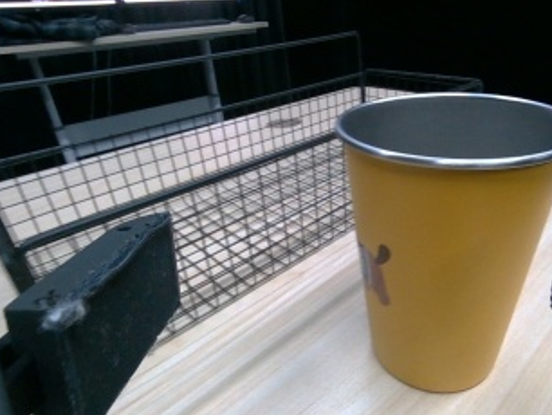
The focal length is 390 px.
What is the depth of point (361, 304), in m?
0.222
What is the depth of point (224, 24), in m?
1.790
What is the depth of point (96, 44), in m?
1.332
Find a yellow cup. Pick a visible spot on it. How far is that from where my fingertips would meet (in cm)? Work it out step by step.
Where the fingertips would meet: at (363, 226), depth ≈ 11.4 cm
Yellow cup: at (457, 237), depth ≈ 12.0 cm
Ahead = object depth − fingertip depth = 12.0 − 11.4 = 0.6 cm
Right of the fingertips ≈ 2.9 cm
Down from the fingertips ≈ 0.4 cm
Total distance = √(ahead² + right² + down²) = √(0.6² + 2.9² + 0.4²) = 3.0 cm
